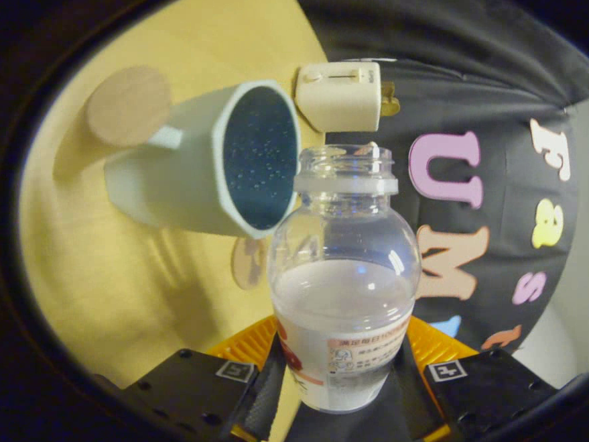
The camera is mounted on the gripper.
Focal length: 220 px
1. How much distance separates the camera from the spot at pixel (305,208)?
9.0cm
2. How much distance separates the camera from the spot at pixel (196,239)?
17.0cm
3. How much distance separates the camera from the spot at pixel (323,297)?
7.5cm
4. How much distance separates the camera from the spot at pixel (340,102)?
34.0cm
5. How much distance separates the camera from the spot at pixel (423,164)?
64.9cm
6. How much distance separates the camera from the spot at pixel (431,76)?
57.5cm
